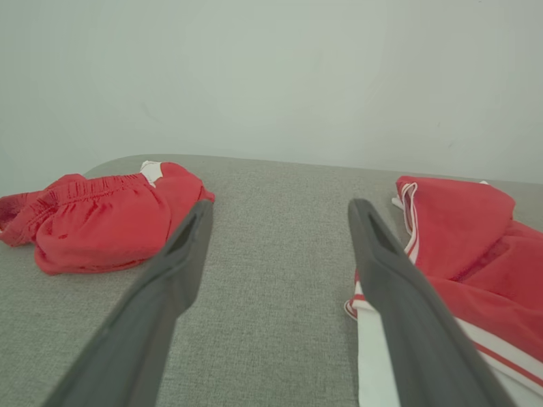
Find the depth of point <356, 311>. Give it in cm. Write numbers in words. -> Twenty-four centimetres.
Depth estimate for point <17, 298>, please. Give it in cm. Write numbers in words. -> Twenty-six centimetres.
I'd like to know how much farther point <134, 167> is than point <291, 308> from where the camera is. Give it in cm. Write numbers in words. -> Twenty-two centimetres.
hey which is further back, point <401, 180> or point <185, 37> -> Point <185, 37>.
